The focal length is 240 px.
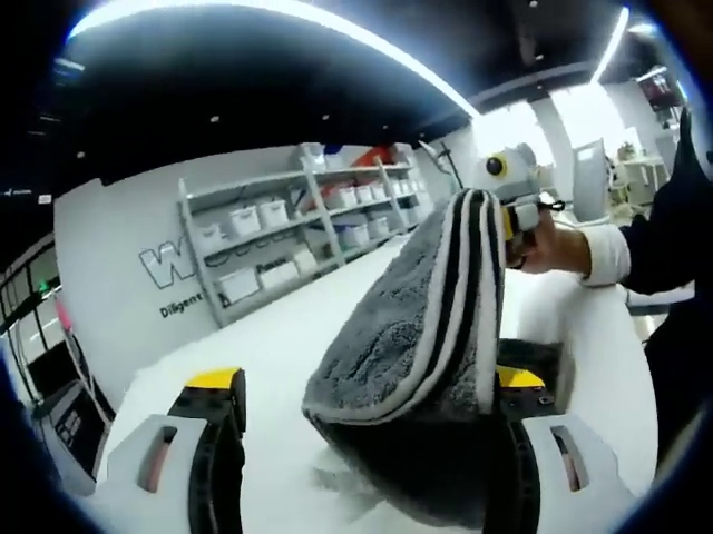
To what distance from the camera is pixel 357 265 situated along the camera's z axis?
1253 millimetres

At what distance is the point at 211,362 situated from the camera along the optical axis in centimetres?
51.4

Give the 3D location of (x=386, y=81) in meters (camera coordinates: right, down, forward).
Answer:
(0.357, -2.615, 2.595)

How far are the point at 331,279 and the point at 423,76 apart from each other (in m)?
2.987

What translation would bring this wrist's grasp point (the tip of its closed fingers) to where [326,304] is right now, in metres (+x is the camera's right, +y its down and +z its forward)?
(-0.101, 0.067, 0.586)

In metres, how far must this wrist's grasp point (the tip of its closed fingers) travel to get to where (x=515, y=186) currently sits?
0.235

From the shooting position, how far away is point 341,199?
307.8cm

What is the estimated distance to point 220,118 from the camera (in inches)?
75.38

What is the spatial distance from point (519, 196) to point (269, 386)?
437 mm

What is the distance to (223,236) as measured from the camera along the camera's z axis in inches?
83.49

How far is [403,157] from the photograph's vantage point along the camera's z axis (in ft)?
15.485

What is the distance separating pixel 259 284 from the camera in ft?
7.806

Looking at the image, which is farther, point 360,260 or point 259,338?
point 360,260

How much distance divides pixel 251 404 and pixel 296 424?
110mm

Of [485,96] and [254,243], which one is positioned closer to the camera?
[254,243]

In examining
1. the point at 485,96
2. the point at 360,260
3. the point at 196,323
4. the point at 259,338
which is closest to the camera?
the point at 259,338

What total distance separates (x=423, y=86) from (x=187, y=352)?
4341mm

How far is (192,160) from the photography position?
2175 millimetres

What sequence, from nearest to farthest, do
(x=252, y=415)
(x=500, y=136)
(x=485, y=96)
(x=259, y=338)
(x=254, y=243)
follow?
(x=252, y=415), (x=259, y=338), (x=254, y=243), (x=485, y=96), (x=500, y=136)

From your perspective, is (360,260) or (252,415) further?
(360,260)

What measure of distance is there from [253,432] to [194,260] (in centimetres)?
257.6

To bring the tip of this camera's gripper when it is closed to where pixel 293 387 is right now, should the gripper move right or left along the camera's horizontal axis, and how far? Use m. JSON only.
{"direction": "left", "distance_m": 0.096}

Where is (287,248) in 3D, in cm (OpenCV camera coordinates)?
(-96.7, -22.8, 303.6)

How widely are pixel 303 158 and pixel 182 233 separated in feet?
5.511

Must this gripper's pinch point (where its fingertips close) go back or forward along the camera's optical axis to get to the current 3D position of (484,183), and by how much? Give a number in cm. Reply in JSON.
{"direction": "forward", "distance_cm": 11.5}

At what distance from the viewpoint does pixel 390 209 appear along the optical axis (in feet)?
14.563

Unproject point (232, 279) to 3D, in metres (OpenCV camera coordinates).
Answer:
(-1.266, 0.138, 2.086)
